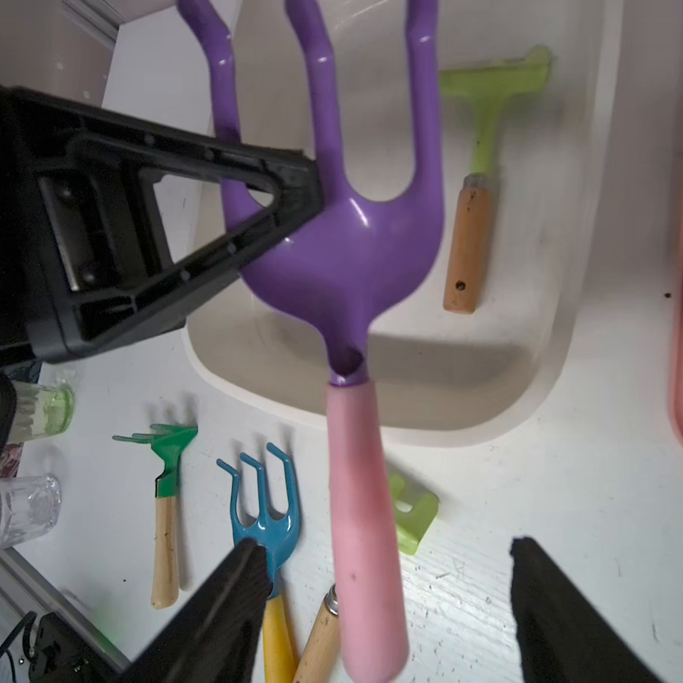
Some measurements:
Q1. In this image, how far are the gripper's fingertips from the rake at pixel x=354, y=248? Give it in centimetres.
A1. 8.4 cm.

Q2. Which of the storage box at pixel x=562, y=332 and the wooden handle at pixel x=479, y=177 has the smaller distance to the fingertips?
A2. The storage box.

